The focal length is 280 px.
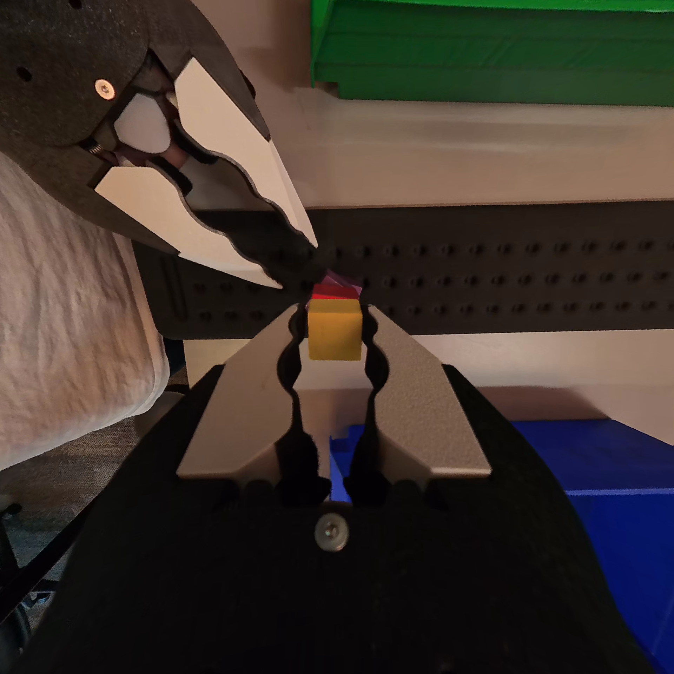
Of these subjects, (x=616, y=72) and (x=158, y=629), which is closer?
(x=158, y=629)

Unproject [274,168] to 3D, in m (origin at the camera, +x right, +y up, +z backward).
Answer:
(-0.033, 0.090, -0.151)

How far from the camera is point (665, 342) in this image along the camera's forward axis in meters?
0.262

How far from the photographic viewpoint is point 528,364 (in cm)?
26.7

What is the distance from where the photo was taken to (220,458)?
65 millimetres

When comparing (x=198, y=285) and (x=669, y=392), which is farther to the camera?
(x=669, y=392)

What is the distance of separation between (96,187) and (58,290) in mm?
205

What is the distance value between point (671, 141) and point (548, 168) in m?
0.095

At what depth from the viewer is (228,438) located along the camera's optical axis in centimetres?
7.0

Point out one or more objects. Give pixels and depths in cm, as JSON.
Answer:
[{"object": "yellow cube", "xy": [335, 330], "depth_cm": 13.2}]

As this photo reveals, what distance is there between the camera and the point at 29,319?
0.791 ft

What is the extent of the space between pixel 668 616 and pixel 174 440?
426mm

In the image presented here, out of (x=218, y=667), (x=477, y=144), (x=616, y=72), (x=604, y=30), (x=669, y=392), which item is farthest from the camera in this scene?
(x=669, y=392)

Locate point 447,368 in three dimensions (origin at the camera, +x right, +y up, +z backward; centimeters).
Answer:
(3.6, -1.0, -9.3)

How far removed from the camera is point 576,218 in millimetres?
210

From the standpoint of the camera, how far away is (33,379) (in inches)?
9.65

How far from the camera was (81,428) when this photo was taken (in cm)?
28.6

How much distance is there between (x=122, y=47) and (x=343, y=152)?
0.483ft
